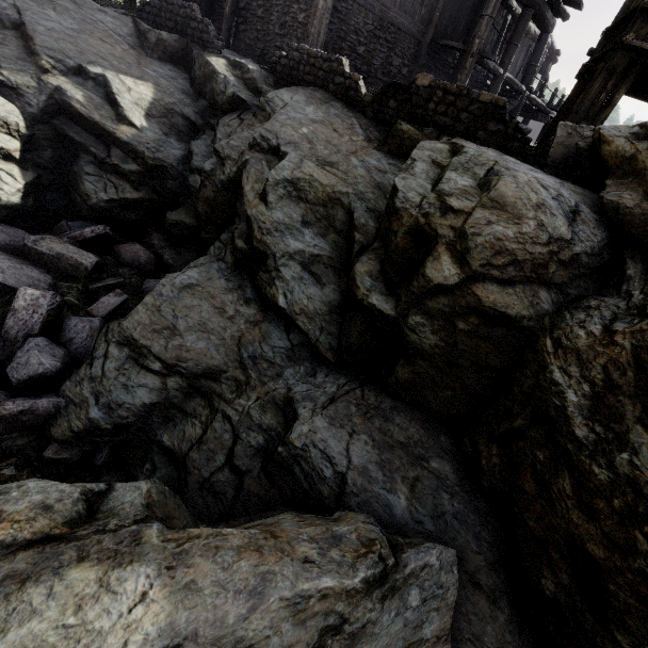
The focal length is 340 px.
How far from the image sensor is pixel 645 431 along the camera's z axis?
2.79 meters

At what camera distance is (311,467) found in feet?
14.3

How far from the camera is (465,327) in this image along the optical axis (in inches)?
155

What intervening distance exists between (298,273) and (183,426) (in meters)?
3.07

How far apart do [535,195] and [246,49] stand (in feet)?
43.6

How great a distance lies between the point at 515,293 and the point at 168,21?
11.8m

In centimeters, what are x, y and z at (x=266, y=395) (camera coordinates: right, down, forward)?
(-87, 110, 516)

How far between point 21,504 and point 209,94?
9.80 meters

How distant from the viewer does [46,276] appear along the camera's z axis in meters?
6.41

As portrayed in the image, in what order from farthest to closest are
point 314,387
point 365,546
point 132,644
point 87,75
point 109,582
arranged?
point 87,75, point 314,387, point 365,546, point 109,582, point 132,644

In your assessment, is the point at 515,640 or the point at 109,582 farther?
the point at 515,640

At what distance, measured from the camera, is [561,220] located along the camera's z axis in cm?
388

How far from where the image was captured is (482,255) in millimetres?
3736

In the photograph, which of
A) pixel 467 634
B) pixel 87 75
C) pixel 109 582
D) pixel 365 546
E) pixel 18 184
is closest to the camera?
pixel 109 582

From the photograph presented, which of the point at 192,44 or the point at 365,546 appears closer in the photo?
the point at 365,546

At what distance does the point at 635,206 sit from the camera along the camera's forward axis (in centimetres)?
380

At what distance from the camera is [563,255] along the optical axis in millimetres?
3835

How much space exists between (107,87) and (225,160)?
131 inches

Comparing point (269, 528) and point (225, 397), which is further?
point (225, 397)

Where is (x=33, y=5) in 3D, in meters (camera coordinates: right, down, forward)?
(-6.34, -6.93, 7.60)

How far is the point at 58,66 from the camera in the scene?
7440mm

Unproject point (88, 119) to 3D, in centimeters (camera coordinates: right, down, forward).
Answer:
(-518, -449, 762)

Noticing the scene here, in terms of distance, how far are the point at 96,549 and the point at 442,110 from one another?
8.00 m
